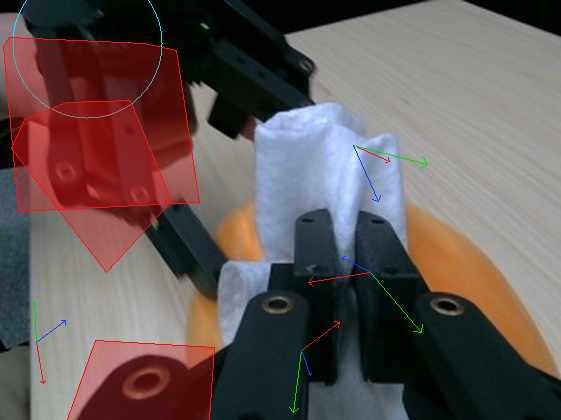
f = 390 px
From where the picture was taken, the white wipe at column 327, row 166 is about 10.9 centimetres away.
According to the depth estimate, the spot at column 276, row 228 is 11.0 centimetres from the camera.
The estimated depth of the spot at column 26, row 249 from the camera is 123.3 centimetres.
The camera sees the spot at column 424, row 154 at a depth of 32.1 centimetres.
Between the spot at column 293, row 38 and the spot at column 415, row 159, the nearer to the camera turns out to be the spot at column 415, row 159.
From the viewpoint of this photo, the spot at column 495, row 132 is 33.5 centimetres away.
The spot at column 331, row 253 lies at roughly 8.0 centimetres from the camera.
